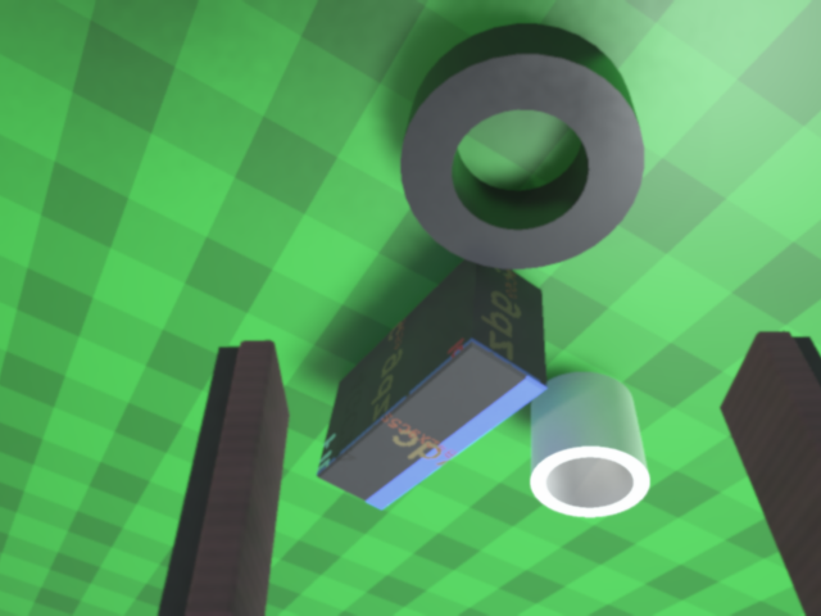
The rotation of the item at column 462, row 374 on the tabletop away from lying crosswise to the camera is 54°.
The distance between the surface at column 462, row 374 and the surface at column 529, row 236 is 1.5 inches.
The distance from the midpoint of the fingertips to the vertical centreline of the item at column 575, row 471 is 4.2 inches.
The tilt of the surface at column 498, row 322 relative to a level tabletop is 90°.
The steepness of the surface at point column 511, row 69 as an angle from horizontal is 0°.
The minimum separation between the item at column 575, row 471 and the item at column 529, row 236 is 2.3 inches.
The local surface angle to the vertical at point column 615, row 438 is 1°.
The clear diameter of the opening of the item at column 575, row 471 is 1.1 inches.
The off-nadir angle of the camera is 41°.
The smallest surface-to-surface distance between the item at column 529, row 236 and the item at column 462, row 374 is 0.3 inches.
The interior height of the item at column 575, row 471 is 1.0 inches.
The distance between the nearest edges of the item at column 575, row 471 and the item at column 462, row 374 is 1.1 inches.
